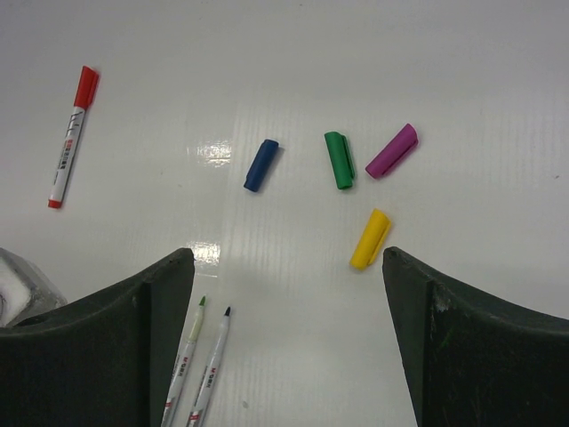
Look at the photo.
The yellow cap located at (378, 226) is located 0.102 metres from the end effector's fingertips.
Centering the tool tip on the blue cap located at (269, 147) calls for a sideways translation of 0.014 metres to the left.
Ignoring sideways offset, the purple cap located at (405, 140) is ahead of the fingertips along the approach axis by 0.105 metres.
Measured against the claw, the purple cap located at (405, 140) lies right.
The gripper's remaining advance to be level with the blue cap located at (269, 147) is 0.126 metres.
